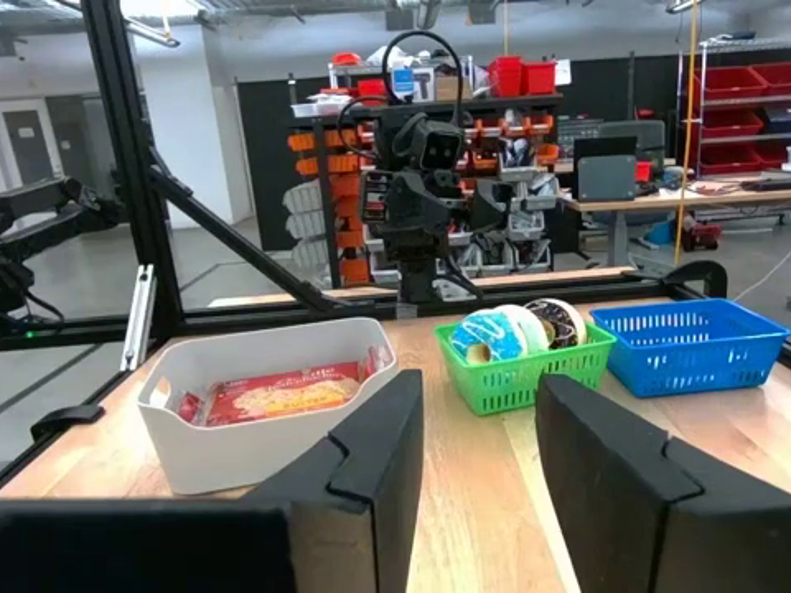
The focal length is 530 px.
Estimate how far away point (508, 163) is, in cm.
228.8
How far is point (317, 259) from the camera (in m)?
3.359
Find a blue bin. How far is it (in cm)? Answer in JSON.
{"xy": [696, 346], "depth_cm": 47.2}
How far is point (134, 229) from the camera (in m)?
0.713
